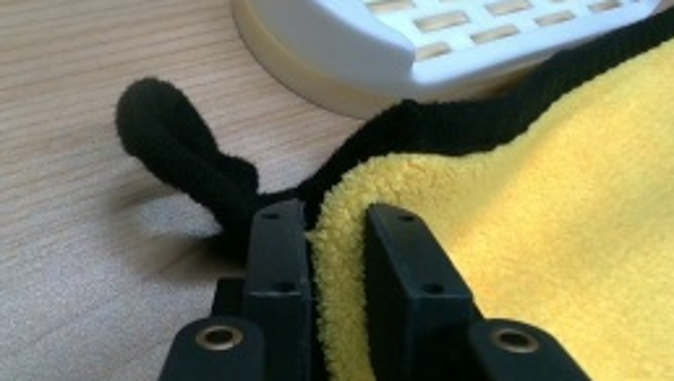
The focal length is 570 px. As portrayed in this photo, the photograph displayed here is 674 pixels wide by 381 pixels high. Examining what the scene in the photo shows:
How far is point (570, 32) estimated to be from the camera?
0.610ft

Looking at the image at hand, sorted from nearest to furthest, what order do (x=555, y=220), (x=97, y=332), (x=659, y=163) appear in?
1. (x=97, y=332)
2. (x=555, y=220)
3. (x=659, y=163)

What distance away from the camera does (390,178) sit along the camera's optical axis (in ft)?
0.342

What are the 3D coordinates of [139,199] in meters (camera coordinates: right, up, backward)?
(-0.040, -0.002, -0.111)

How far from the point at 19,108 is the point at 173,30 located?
44 millimetres

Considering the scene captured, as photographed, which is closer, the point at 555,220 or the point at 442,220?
the point at 442,220

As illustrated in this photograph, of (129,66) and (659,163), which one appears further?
(659,163)

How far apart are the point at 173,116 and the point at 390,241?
1.56 inches

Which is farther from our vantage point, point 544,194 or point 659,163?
point 659,163

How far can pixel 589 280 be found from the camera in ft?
0.428

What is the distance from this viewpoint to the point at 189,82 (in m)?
0.133

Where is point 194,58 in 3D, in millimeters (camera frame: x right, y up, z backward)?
(-35, 32, -138)

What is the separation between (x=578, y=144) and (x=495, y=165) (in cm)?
4.9

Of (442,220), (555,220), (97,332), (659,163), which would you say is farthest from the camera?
(659,163)

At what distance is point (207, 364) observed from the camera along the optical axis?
0.205 ft

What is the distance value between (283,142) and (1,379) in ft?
0.252

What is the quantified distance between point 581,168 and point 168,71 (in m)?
0.113

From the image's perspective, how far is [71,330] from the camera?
0.092 metres

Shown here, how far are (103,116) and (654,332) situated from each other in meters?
0.128

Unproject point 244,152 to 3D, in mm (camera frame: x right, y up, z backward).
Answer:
(-21, 8, -128)

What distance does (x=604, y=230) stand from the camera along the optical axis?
147 mm

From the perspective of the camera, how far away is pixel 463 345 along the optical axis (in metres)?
0.071

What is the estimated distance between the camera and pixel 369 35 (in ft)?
0.419
